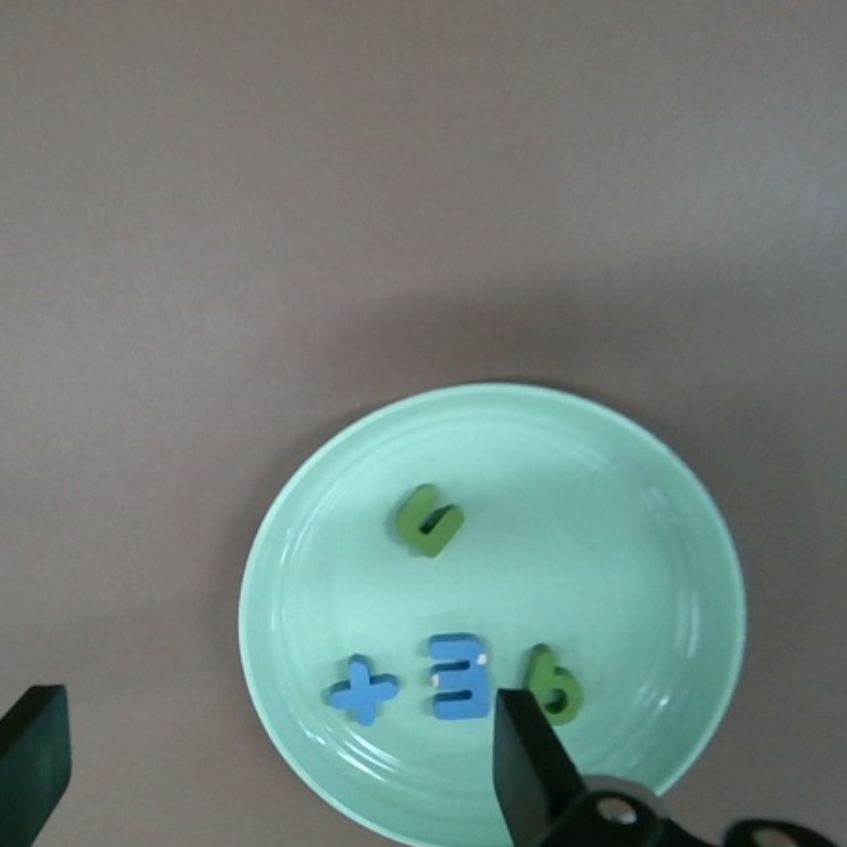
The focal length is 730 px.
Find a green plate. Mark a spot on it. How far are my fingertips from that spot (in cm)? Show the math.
Where the fingertips would meet: at (281, 729), depth ≈ 16.4 cm
Green plate: at (592, 551), depth ≈ 30.4 cm
Ahead = object depth - fingertip depth = 30.4 - 16.4 = 14.0 cm
Right of the fingertips ≈ 12.2 cm
Down from the fingertips ≈ -2.2 cm
Total distance = √(ahead² + right² + down²) = √(14.0² + 12.2² + (-2.2)²) = 18.7 cm
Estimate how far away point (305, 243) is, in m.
0.30
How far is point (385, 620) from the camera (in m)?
0.32
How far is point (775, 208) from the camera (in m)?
0.28
